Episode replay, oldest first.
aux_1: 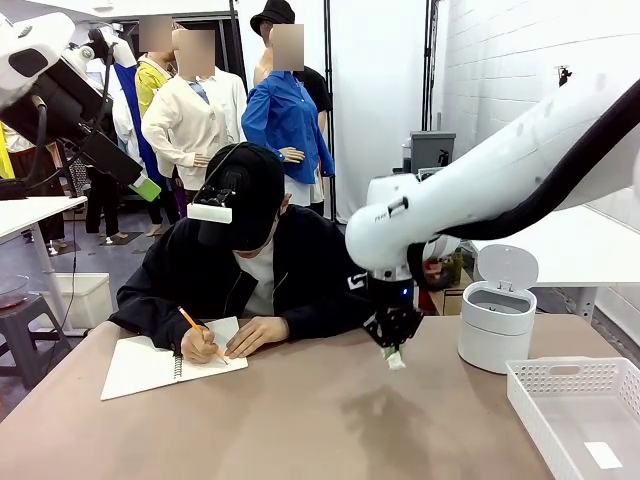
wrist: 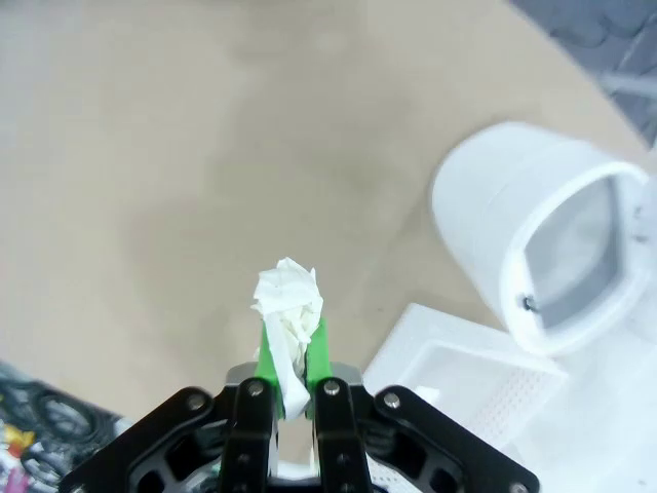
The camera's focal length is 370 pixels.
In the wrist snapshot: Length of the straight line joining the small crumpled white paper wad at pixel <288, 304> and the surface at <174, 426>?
I'd say 5.6 centimeters.
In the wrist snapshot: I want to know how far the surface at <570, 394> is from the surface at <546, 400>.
approx 23.5 centimeters
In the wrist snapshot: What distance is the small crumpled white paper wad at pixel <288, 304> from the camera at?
12.7 centimeters or so.
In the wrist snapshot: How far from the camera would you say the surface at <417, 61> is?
25.4 centimeters.
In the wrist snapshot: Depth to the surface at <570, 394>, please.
51.4 centimeters.
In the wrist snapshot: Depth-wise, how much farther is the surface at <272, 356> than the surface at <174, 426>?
About 3.1 centimeters.
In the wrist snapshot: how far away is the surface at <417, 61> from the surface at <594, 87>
I get 18.8 centimeters.
